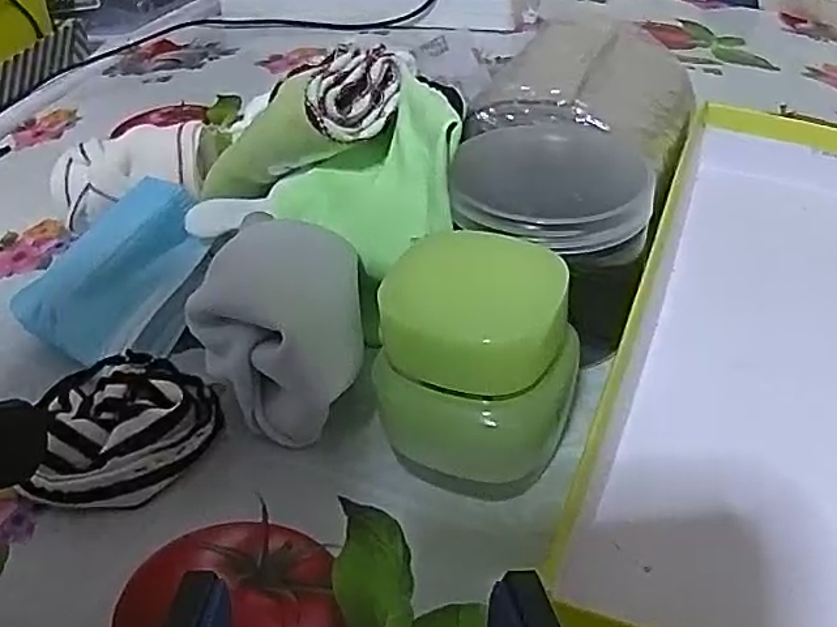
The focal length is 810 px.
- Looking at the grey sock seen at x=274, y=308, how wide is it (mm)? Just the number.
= 57
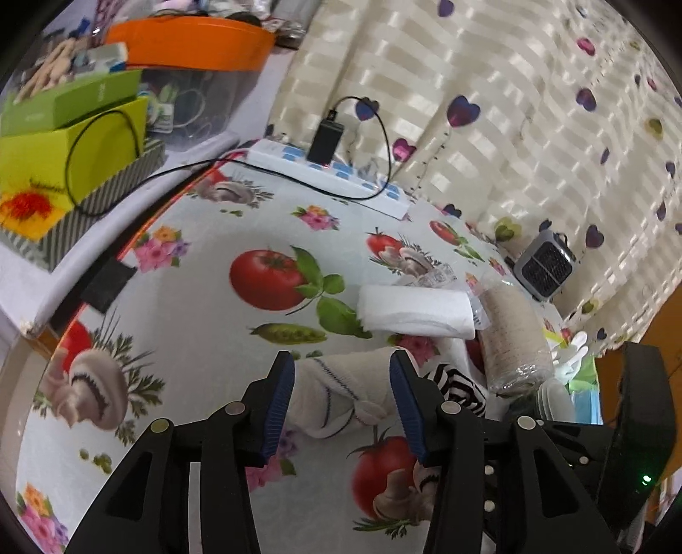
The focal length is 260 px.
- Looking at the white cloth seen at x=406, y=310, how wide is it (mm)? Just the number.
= 41
